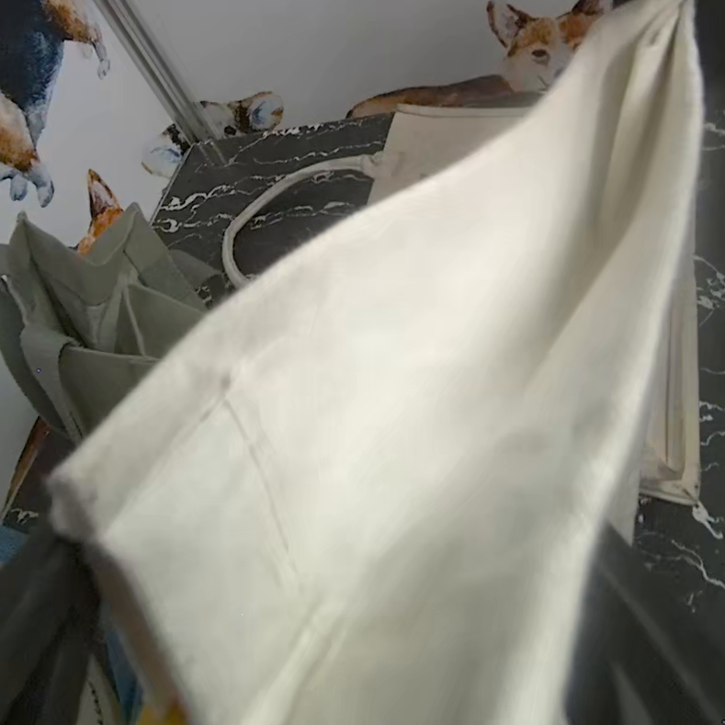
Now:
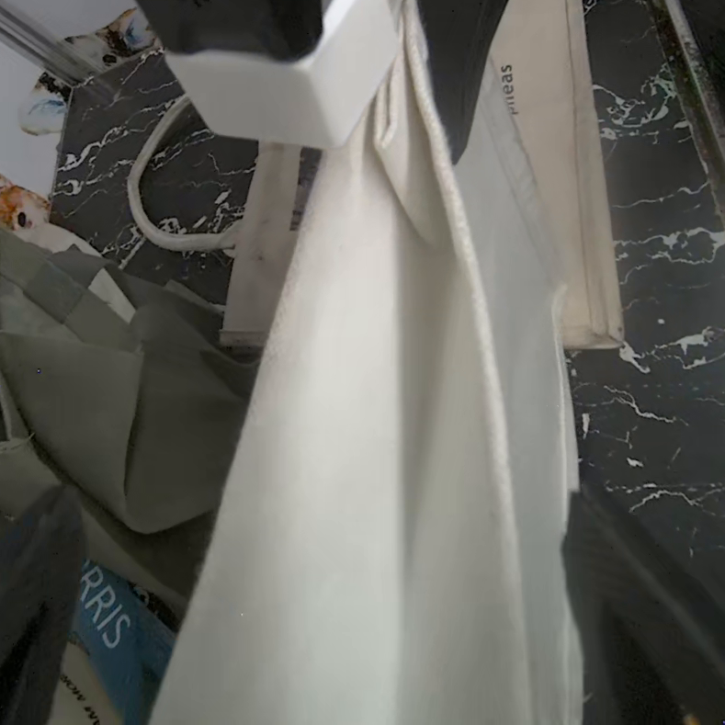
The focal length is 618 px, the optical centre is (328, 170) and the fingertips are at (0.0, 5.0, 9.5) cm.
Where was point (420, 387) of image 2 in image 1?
[581, 273]
